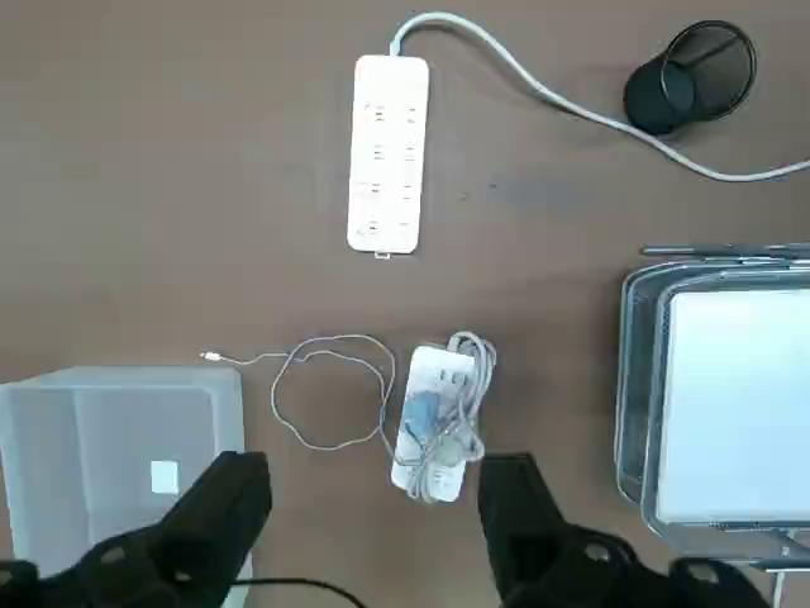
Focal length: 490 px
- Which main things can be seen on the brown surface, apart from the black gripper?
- There are two white power strips, a white cable, a black mesh cup, a translucent plastic bin and stacked mesh trays holding something white.
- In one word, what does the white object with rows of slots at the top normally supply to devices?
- Electricity
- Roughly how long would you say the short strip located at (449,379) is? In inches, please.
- about 8.3 inches
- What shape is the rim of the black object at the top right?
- Round, like a circle
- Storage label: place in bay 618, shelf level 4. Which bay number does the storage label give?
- The label gives bay 618.
